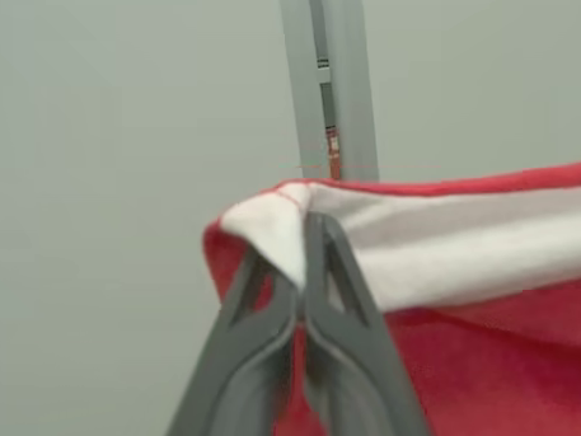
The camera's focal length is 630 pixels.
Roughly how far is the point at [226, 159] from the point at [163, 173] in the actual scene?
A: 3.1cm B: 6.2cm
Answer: B
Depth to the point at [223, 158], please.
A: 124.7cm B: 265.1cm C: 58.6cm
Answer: C
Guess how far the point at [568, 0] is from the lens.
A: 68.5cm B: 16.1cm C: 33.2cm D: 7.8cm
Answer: A
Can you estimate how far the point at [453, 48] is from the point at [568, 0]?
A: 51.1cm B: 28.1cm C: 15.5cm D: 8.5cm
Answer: C
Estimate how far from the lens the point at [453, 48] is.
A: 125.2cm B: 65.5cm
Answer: B
